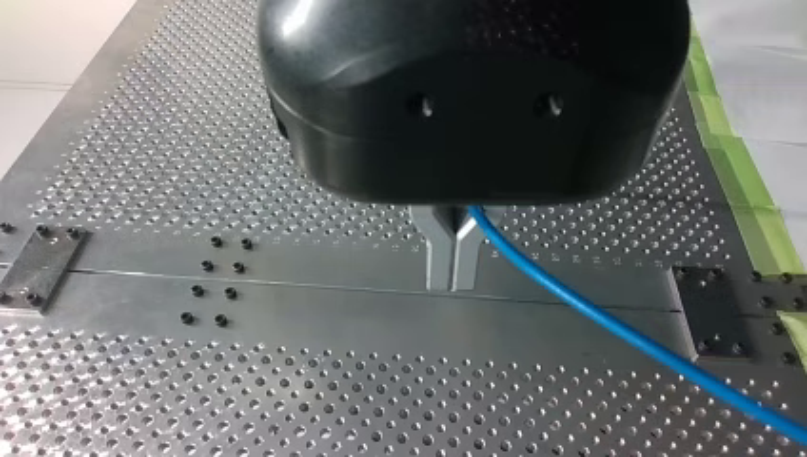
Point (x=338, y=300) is 0.0 cm above the work surface.
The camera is 43.9 cm above the work surface.
